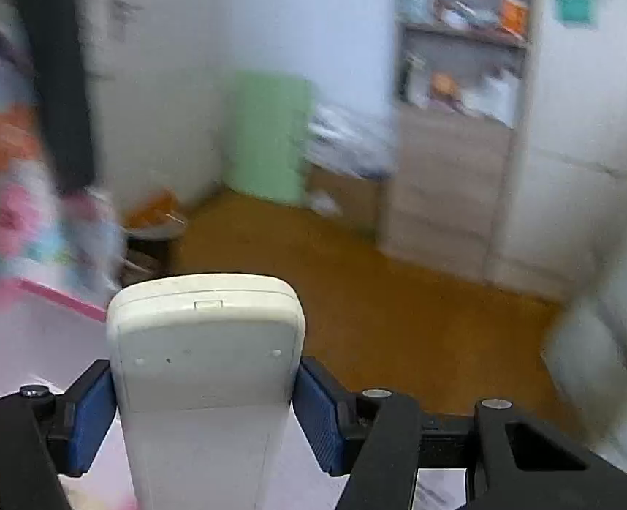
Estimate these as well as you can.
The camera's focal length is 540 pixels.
Input: please estimate depth for the white remote
Answer in centimetres. Number only.
Output: 12.1
Input: Estimate depth: the surface at column 152, row 334. Answer in centimetres. Number only.
Output: 11.3
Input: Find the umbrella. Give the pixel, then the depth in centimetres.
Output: not in the image
